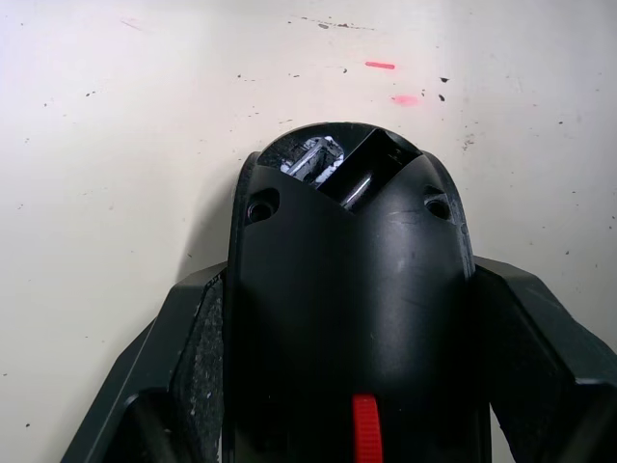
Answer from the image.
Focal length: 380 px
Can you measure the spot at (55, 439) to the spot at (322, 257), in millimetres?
84 mm
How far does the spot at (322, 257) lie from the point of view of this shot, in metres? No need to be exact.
0.08 m
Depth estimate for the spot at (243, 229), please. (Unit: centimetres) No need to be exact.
9 cm
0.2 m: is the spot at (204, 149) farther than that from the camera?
Nope
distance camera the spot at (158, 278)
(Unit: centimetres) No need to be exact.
11 cm
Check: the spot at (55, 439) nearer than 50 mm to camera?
Nope
